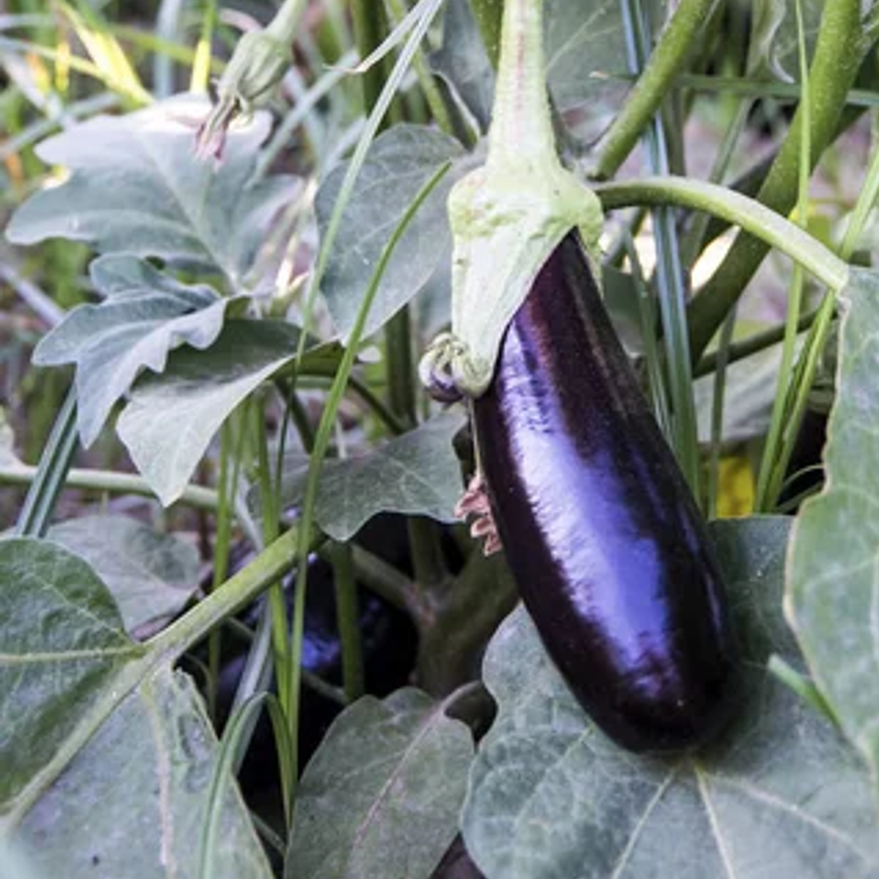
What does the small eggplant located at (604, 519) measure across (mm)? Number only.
43
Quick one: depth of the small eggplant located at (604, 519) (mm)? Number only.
545
